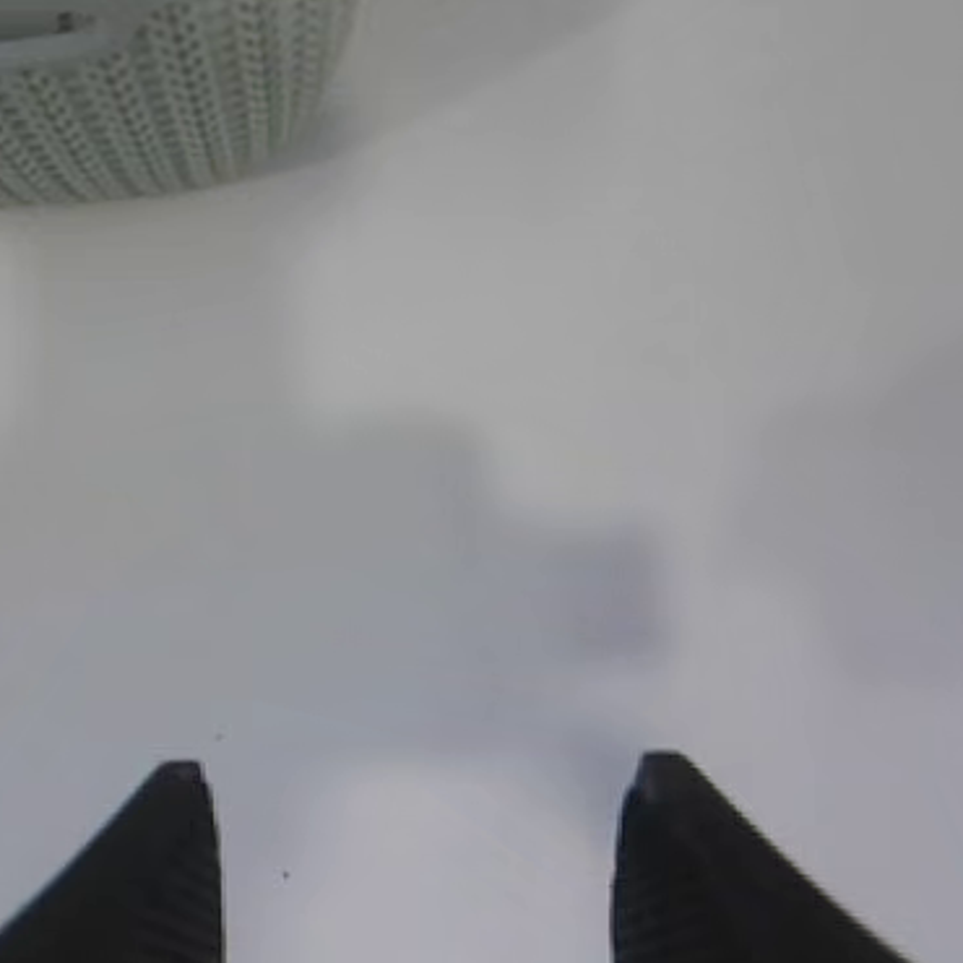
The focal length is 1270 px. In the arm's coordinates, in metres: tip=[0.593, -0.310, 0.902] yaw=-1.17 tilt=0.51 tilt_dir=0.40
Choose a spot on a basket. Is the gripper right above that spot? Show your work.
Basket: at (191, 66)
Spot straight below the gripper: (399, 715)
Offset right in the picture ≈ -0.030 m
Offset up in the picture ≈ 0.099 m
Picture right, in the arm's axes = (cos(yaw), sin(yaw)) = (cos(-1.17), sin(-1.17)) = (0.390, -0.921)
Picture up, in the arm's axes = (-sin(yaw), cos(yaw)) = (0.921, 0.390)
Move = offset right * picture right + offset up * picture up = -0.030 * (0.390, -0.921) + 0.099 * (0.921, 0.390) = (0.079, 0.066) m
New position = tip + move = (0.593, -0.310) + (0.079, 0.066) = (0.672, -0.244) m
Distance to move = sqrt(0.079^2 + 0.066^2) = 0.103 m
Lined up (within 0.02 m)? 0.103 >= 0.02, so no
